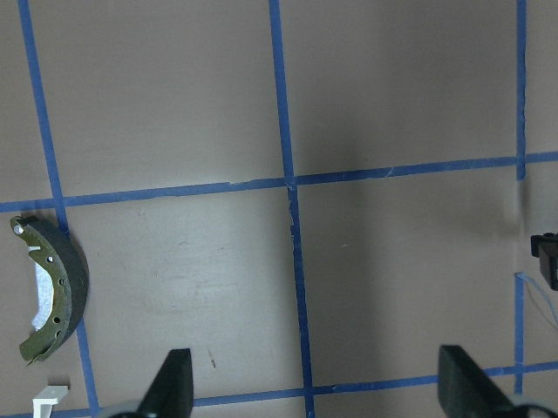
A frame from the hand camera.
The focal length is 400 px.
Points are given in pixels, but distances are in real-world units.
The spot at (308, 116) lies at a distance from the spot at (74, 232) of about 27 cm.
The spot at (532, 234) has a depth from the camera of 44 cm.
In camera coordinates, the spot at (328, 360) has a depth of 45 cm.
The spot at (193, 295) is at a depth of 44 cm.
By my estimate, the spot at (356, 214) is 43 cm from the camera.
